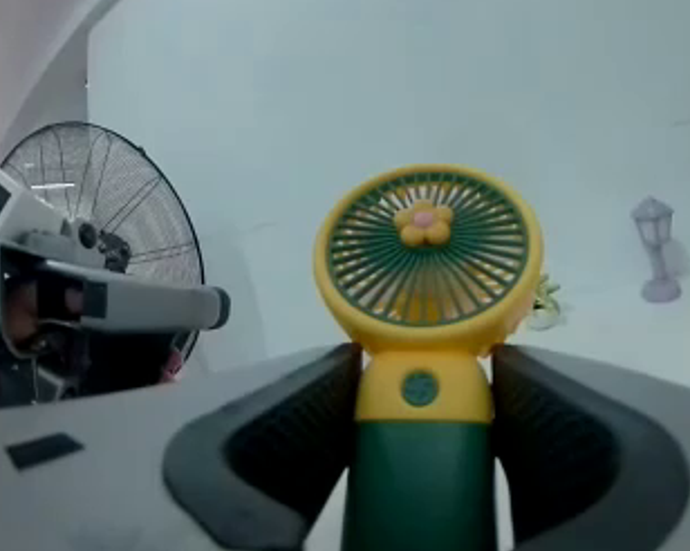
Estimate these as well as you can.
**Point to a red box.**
There isn't a red box in this view.

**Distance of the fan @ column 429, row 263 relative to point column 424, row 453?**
5.3cm

